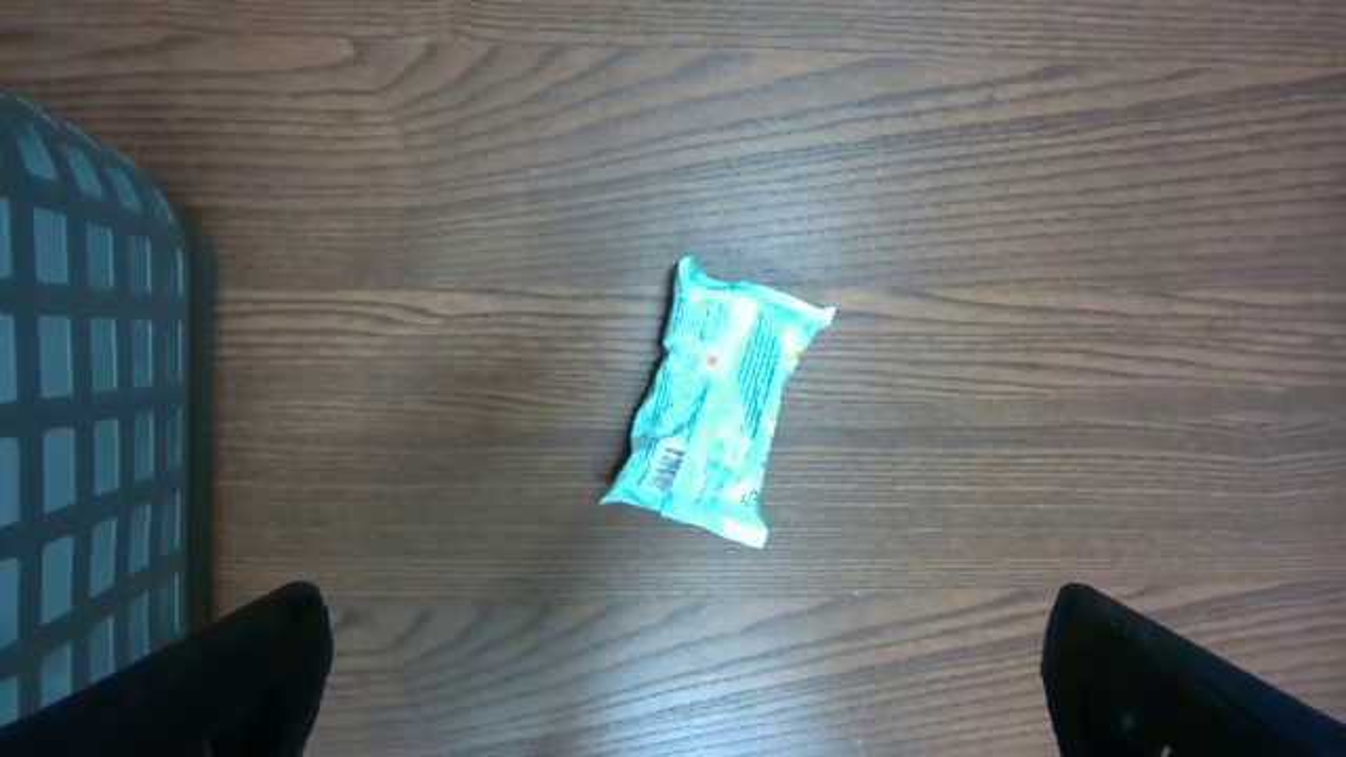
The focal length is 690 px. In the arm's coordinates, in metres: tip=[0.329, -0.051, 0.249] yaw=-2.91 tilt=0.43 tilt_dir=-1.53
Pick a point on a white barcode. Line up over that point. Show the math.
White barcode: pixel (669, 461)
Spot straight below the gripper: (629, 433)
Offset right in the image ≈ 0.020 m
Offset up in the image ≈ -0.013 m
Image right, in the arm's axes = (cos(yaw), sin(yaw)) = (cos(-2.91), sin(-2.91)) = (-0.973, -0.230)
Image up, in the arm's axes = (-sin(yaw), cos(yaw)) = (0.230, -0.973)
Move = offset right × image right + offset up × image up = 0.020 × (-0.973, -0.230) + (-0.013) × (0.230, -0.973) = (-0.022, 0.008) m
Target = tip + move = (0.329, -0.051) + (-0.022, 0.008) = (0.307, -0.043) m
Length of the move = √((-0.022)² + 0.008²) = 0.023 m
Already lined up (within 0.02 m)? 0.023 ≥ 0.02, so no
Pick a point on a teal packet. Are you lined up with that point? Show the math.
Teal packet: pixel (741, 329)
Spot straight below the gripper: (629, 433)
Offset right in the image ≈ 0.052 m
Offset up in the image ≈ 0.051 m
Image right, in the arm's axes = (cos(yaw), sin(yaw)) = (cos(-2.91), sin(-2.91)) = (-0.973, -0.230)
Image up, in the arm's axes = (-sin(yaw), cos(yaw)) = (0.230, -0.973)
Move = offset right × image right + offset up × image up = 0.052 × (-0.973, -0.230) + 0.051 × (0.230, -0.973) = (-0.039, -0.062) m
Target = tip + move = (0.329, -0.051) + (-0.039, -0.062) = (0.290, -0.113) m
Length of the move = √((-0.039)² + (-0.062)²) = 0.073 m
Lined up (within 0.02 m)? 0.073 ≥ 0.02, so no
